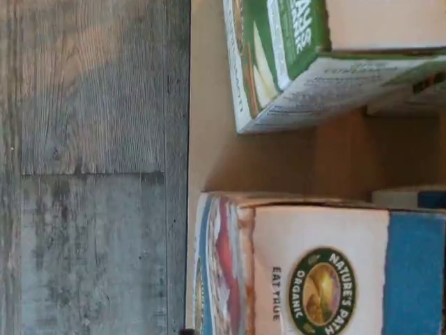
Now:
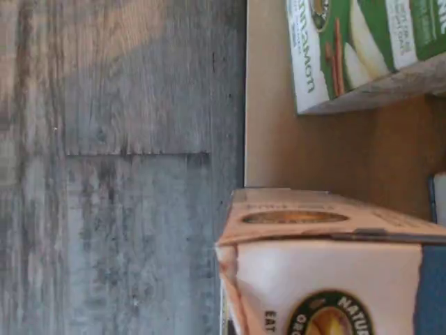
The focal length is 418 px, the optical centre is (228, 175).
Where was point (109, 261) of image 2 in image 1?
[61, 279]
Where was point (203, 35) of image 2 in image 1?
[158, 58]
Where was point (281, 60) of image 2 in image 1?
[223, 82]
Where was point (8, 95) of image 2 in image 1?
out of view
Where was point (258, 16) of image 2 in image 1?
[200, 41]
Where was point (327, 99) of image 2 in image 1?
[250, 118]
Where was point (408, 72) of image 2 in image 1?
[291, 91]
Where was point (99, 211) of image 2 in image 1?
[52, 229]
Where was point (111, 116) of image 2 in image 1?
[66, 136]
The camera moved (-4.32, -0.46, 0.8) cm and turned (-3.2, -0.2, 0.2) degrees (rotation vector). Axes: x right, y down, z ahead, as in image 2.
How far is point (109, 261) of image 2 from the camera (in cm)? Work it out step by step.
Match in image 1: (61, 279)
Lens distortion: small
With the camera's turn undone = (61, 279) rotated by (3.2, 0.2, -0.2) degrees = (65, 255)
Disparity in x = 65 − 109 = -44 px
Pixels from centre = 65 − 228 = -163 px
Depth = (focal length × move right − pixels from centre × move ahead) ÷ disparity = (418 × (-4.32) − (-163) × 0.8) ÷ (-44) = (-1805.76 − (-130.4)) ÷ (-44) = -1675.36 ÷ (-44) = 38.1 cm
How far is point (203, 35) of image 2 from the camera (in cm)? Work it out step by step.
Match in image 1: (158, 58)
Lens distortion: small
With the camera's turn undone = (158, 58) rotated by (3.2, 0.2, -0.2) degrees = (158, 33)
Disparity in x = 158 − 203 = -45 px
Pixels from centre = 158 − 228 = -70 px
Depth = (focal length × move right − pixels from centre × move ahead) ÷ disparity = (418 × (-4.32) − (-70) × 0.8) ÷ (-45) = (-1805.76 − (-56)) ÷ (-45) = -1749.76 ÷ (-45) = 38.9 cm
